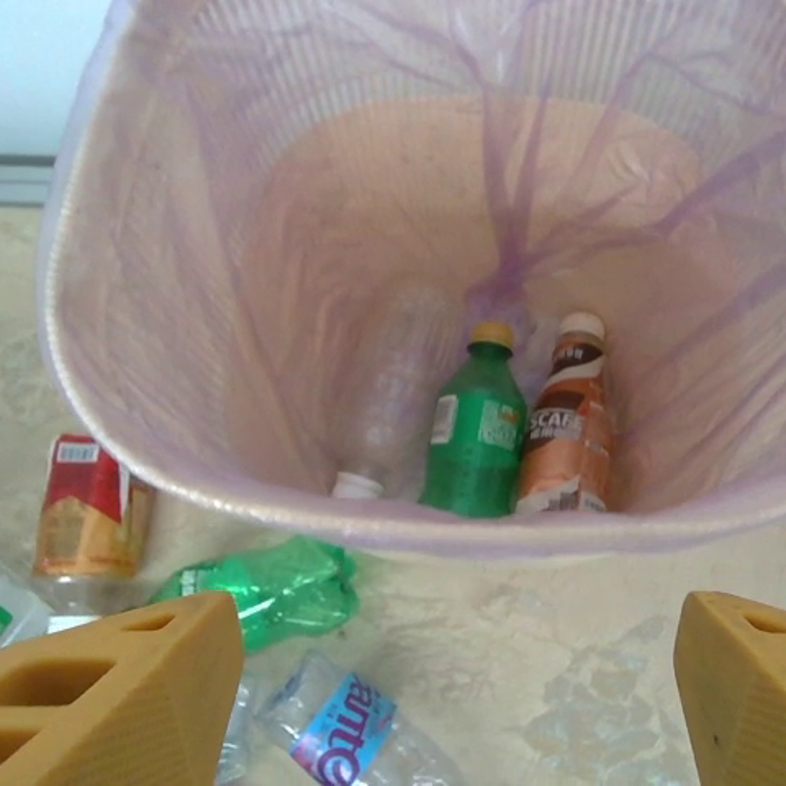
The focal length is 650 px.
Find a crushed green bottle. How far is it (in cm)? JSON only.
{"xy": [262, 590], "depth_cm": 38.2}
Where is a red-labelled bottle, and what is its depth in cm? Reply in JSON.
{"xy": [85, 505], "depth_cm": 39.8}
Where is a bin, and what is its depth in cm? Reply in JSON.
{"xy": [492, 526], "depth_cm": 14.9}
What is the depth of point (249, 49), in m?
0.266
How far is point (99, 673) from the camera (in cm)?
7.1
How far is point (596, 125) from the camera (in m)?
0.329
